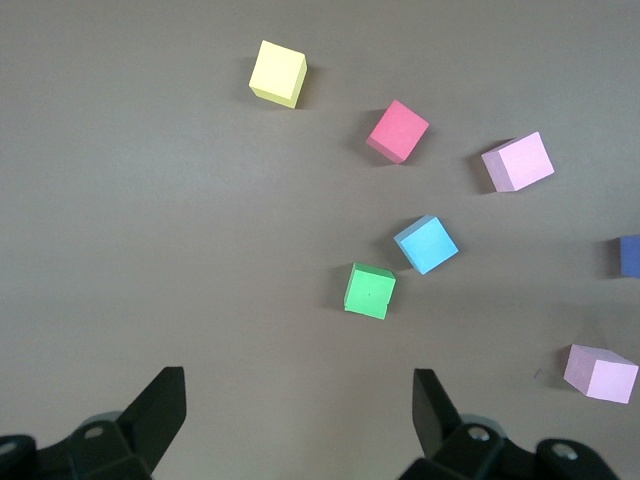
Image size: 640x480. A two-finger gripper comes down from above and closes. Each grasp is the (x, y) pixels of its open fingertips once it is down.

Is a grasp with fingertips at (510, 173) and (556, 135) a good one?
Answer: No

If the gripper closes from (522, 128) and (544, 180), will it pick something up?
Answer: Yes

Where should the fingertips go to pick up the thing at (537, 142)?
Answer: [[507, 135], [532, 186]]

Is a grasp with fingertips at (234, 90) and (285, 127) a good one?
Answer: No

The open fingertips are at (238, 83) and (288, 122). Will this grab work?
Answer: No

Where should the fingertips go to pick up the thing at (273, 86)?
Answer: [[251, 70], [306, 89]]

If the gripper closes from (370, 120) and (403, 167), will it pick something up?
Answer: Yes

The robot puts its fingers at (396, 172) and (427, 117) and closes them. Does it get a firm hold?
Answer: Yes

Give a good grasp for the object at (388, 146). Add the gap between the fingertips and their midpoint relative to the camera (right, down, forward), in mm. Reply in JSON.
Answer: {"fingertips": [[372, 118], [418, 149]], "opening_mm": 80, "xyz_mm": [105, -159, 558]}

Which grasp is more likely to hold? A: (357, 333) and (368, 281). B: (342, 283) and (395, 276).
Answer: B

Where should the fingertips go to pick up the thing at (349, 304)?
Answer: [[339, 297], [395, 287]]

